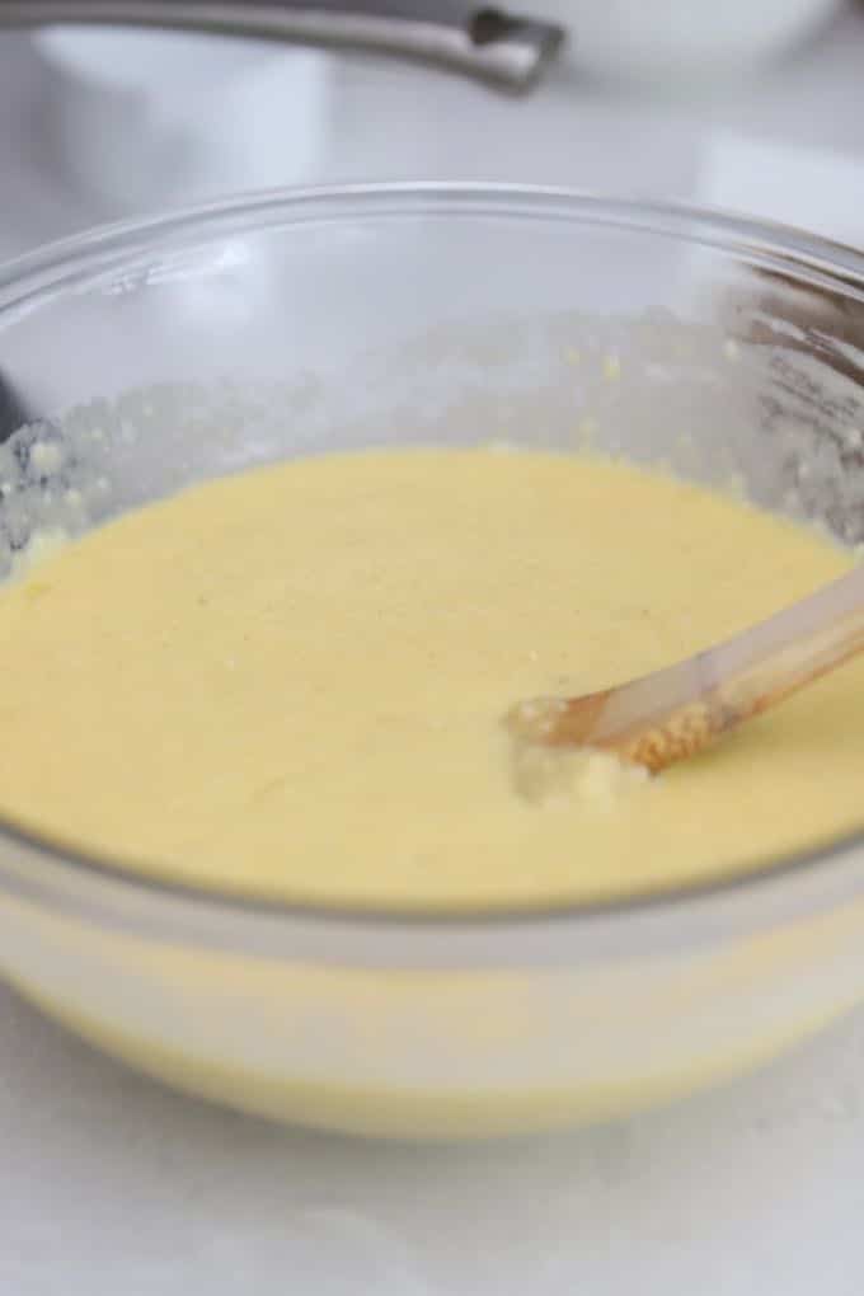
Check the length of the white container located at (x=179, y=112).
A. 17.6 centimetres
B. 4.9 centimetres
C. 9.3 centimetres
D. 2.6 centimetres
=> C
